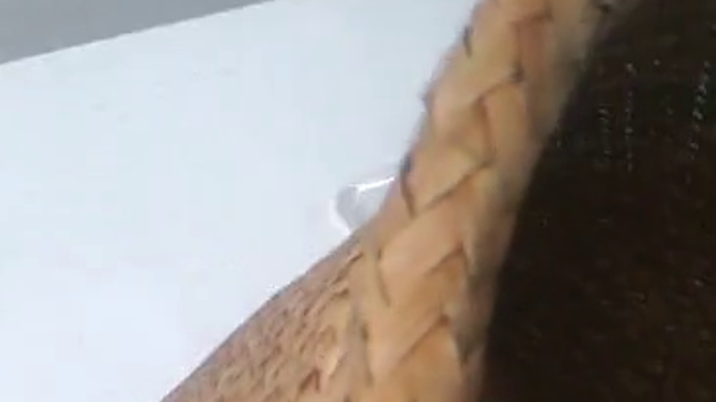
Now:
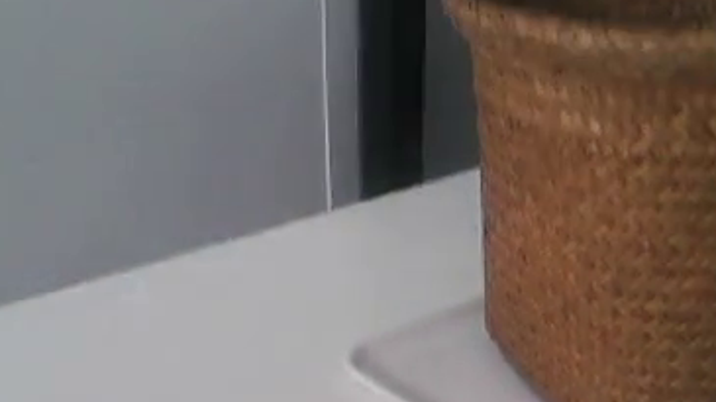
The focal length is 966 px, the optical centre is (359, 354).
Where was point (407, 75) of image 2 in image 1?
out of view
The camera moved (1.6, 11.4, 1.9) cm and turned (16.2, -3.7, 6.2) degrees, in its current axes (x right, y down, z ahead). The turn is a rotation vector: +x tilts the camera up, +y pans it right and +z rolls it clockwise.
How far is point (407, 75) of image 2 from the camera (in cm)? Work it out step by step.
Same point in image 1: out of view, so can't triangulate
Depth ≈ 96.5 cm
